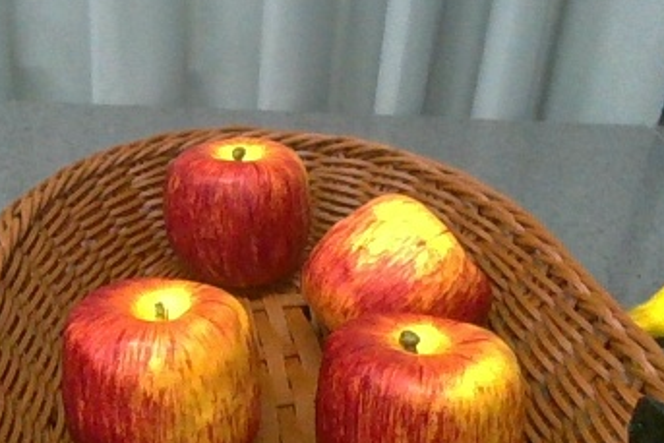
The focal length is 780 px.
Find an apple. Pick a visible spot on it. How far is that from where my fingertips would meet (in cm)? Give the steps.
Where the fingertips would meet: pixel (300, 389), depth ~ 10.2 cm
Apple: pixel (419, 391), depth ~ 22.7 cm
Ahead = object depth - fingertip depth = 22.7 - 10.2 = 12.5 cm
Right of the fingertips ~ 4.8 cm
Down from the fingertips ~ 2.3 cm
Straight-line distance = sqrt(ahead**2 + right**2 + down**2) = sqrt(12.5**2 + 4.8**2 + 2.3**2) = 13.6 cm
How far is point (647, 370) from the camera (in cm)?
24.9
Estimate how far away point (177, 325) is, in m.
0.24
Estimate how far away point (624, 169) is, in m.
0.57
